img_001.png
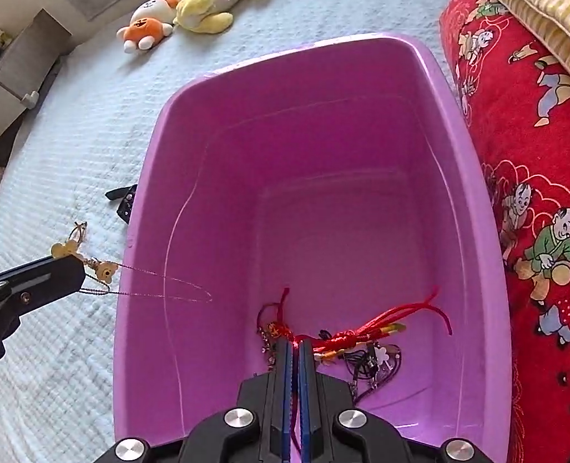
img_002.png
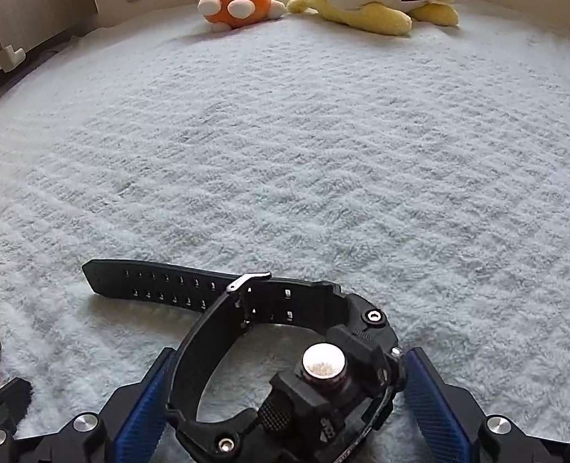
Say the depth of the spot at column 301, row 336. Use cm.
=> 11.5 cm
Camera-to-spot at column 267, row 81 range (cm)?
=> 27.0 cm
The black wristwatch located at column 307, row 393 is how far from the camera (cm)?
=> 6.0 cm
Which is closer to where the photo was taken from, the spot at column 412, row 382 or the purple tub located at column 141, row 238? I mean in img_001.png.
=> the purple tub located at column 141, row 238
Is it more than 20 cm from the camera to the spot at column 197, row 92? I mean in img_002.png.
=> yes
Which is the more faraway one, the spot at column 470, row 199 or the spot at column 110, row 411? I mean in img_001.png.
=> the spot at column 110, row 411
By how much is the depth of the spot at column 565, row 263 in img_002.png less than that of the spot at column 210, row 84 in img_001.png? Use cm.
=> 17.6 cm
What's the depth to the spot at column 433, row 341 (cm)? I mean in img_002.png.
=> 10.8 cm
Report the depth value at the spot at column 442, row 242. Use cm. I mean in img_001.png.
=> 25.7 cm
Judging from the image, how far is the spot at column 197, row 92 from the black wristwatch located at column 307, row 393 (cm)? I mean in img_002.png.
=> 27.2 cm
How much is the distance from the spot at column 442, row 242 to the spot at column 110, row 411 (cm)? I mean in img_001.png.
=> 48.7 cm
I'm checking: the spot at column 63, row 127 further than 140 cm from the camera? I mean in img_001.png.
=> no
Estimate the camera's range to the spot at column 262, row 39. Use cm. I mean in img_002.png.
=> 37.0 cm
